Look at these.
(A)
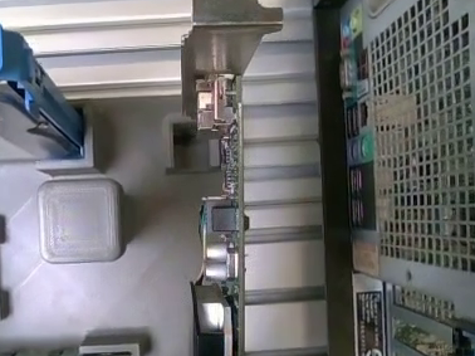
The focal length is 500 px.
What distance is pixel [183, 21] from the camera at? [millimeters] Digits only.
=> 325
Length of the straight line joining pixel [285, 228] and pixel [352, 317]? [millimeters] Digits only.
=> 68
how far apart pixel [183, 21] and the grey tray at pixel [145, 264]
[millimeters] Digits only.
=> 156
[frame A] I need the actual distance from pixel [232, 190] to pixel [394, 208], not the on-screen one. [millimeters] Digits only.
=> 114
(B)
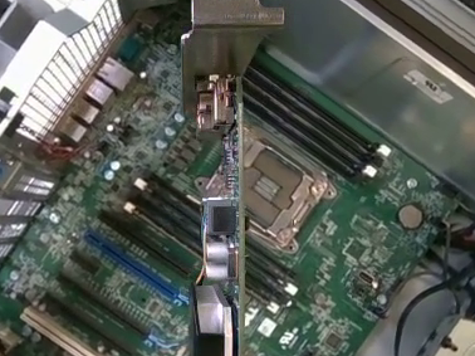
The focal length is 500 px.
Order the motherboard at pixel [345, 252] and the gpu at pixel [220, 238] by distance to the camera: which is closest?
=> gpu
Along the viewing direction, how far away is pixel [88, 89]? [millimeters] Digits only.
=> 378
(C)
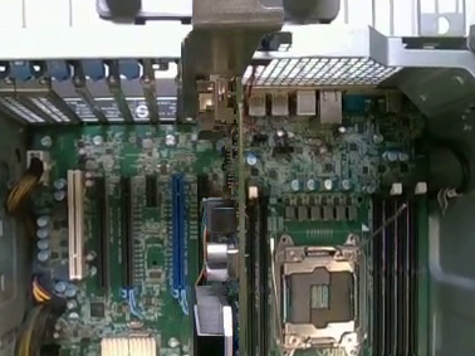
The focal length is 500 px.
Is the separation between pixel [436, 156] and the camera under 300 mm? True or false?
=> False
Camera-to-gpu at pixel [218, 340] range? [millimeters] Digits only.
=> 132
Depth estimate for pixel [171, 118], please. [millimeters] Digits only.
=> 390
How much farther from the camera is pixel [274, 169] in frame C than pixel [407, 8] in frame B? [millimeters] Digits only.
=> 126
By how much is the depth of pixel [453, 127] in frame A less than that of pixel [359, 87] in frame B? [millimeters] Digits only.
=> 185
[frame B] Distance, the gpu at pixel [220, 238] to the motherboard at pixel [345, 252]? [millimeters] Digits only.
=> 272
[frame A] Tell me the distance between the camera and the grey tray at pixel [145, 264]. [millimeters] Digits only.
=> 304
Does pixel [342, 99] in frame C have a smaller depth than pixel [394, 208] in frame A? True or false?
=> False
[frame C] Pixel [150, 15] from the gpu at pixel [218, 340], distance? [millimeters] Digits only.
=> 350
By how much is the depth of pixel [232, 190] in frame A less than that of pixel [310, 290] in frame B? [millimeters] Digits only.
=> 250
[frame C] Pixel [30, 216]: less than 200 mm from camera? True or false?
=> False
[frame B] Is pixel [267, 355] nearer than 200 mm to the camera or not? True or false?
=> False
